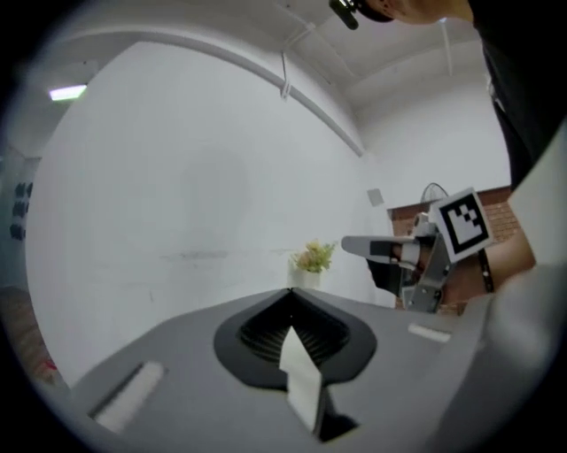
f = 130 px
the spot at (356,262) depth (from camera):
976 millimeters
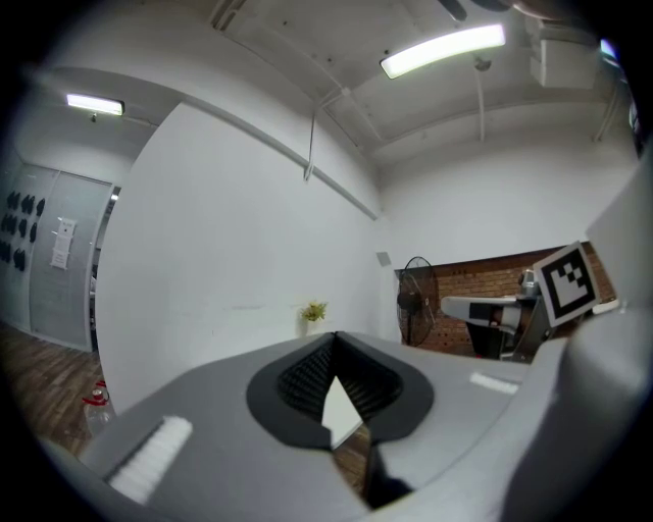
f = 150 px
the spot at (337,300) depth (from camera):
1264 millimeters
